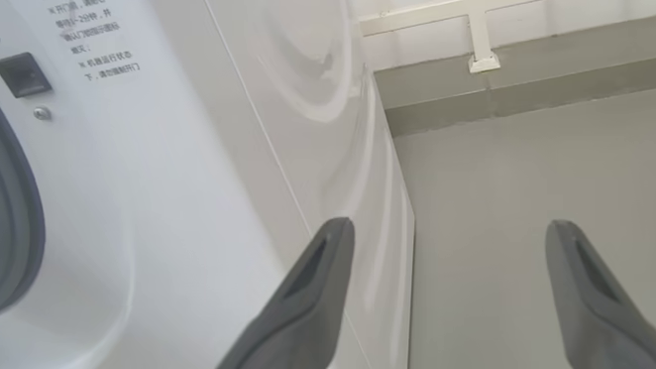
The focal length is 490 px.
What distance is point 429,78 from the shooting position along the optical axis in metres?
1.208

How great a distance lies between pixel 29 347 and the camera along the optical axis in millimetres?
450

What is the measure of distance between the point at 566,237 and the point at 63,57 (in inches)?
10.32

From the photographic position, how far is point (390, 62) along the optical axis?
128.9 centimetres

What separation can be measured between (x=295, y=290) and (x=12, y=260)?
14.53 inches

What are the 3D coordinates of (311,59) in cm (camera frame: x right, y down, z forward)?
(-1.4, -11.3, 45.5)

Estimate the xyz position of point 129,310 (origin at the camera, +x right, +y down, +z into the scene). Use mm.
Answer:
(-136, 89, 374)

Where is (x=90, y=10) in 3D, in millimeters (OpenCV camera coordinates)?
(-109, -82, 256)

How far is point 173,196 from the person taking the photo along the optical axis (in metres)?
0.309

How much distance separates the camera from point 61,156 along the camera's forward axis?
13.07 inches

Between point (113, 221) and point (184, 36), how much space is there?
0.140 meters

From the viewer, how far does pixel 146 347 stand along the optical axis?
39.5 centimetres

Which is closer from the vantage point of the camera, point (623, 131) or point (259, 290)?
point (259, 290)

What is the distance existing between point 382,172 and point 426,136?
47.2 centimetres

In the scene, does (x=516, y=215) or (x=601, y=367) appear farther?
(x=516, y=215)

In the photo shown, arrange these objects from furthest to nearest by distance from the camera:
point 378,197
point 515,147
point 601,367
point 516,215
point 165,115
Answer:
point 515,147 > point 516,215 > point 378,197 > point 165,115 > point 601,367

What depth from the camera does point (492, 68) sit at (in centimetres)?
113.7

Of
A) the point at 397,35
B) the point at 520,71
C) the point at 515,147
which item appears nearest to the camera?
the point at 515,147

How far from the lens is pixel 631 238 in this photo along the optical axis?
0.642 m

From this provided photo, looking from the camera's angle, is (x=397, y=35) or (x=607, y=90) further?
(x=397, y=35)

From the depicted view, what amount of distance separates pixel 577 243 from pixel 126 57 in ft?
0.787

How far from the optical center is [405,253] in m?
0.727

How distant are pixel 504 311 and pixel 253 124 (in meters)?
0.464
